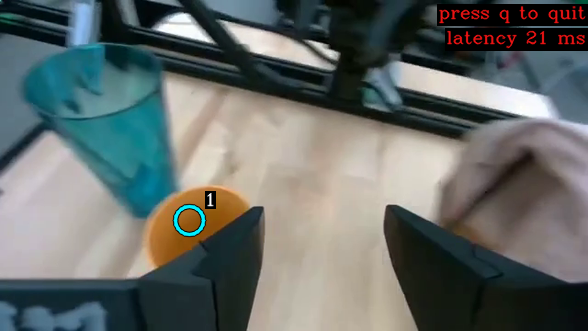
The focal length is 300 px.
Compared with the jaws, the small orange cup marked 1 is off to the left.
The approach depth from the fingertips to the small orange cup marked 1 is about 4 inches.
